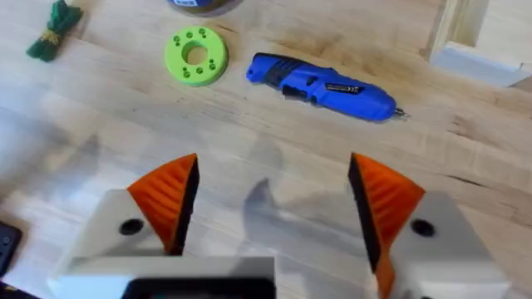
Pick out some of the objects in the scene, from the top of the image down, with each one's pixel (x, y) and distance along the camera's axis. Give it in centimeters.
green twist tie bundle: [63, 17]; 45.6 cm
green plastic ring: [177, 49]; 43.9 cm
blue electric screwdriver: [319, 86]; 40.1 cm

